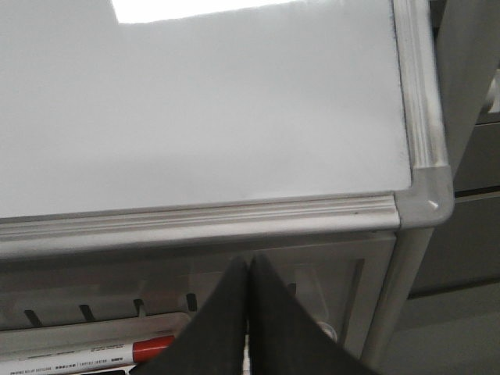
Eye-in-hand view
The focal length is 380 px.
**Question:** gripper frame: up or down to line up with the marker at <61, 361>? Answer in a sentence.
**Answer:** It's down.

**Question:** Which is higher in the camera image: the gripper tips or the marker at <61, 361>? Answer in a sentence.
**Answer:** In the camera image, the gripper tips appear higher than the marker at <61, 361>.

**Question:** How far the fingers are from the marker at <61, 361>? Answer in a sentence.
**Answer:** The marker at <61, 361> is 24.6 centimeters away.

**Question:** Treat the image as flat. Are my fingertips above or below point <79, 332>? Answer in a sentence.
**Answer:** The fingertips appear above point <79, 332> in the image.

